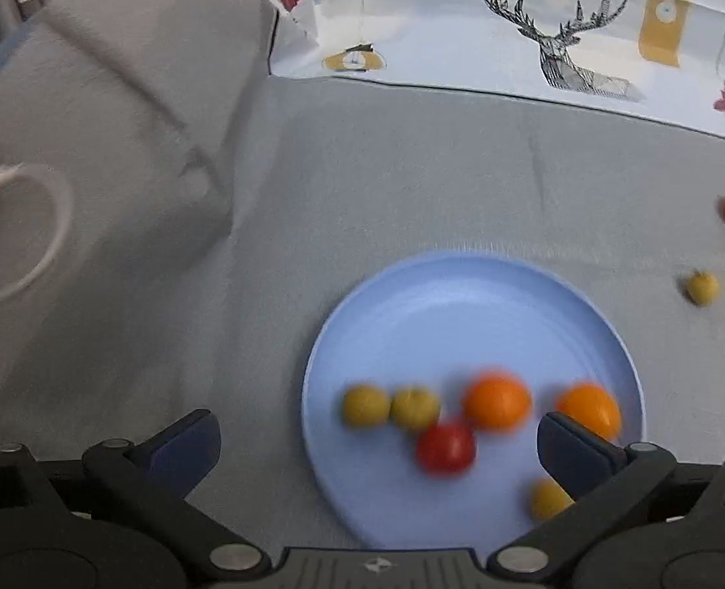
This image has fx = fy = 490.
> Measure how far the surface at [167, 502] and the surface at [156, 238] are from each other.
19.6 centimetres
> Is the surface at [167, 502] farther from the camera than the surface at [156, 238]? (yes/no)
no
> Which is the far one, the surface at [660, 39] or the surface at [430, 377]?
the surface at [660, 39]
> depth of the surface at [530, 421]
26.5 centimetres
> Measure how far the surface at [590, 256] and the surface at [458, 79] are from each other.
23.9 centimetres
